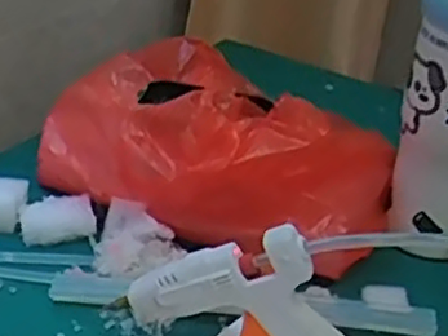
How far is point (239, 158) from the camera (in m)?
0.580
